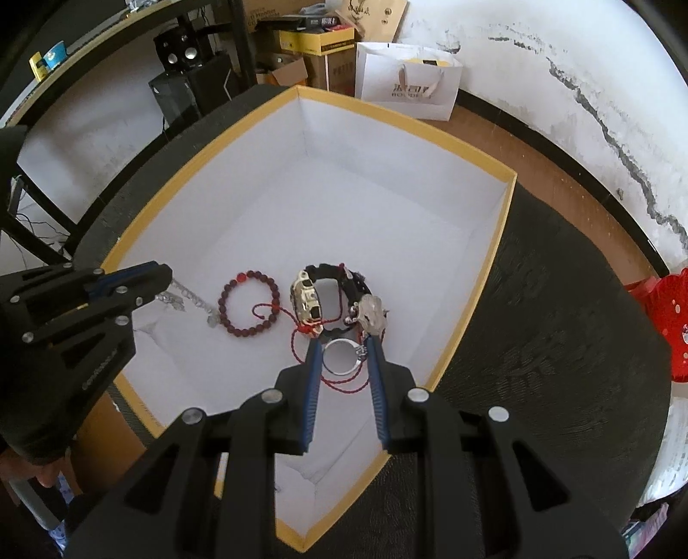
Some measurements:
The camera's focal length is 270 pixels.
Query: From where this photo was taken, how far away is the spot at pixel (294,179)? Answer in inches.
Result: 11.9
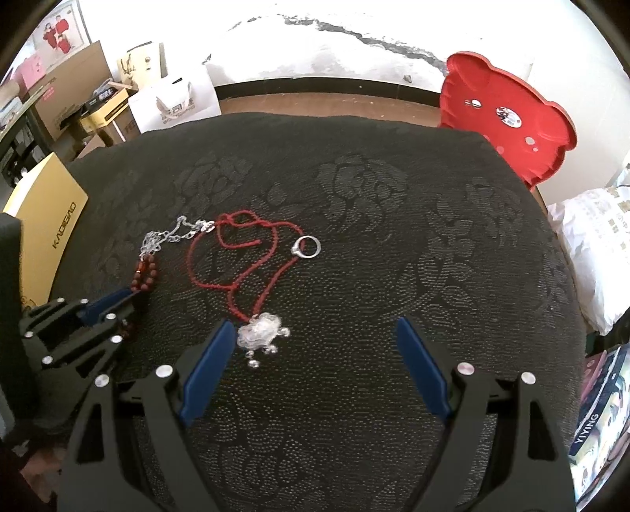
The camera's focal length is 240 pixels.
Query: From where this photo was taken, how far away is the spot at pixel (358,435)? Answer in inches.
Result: 5.0
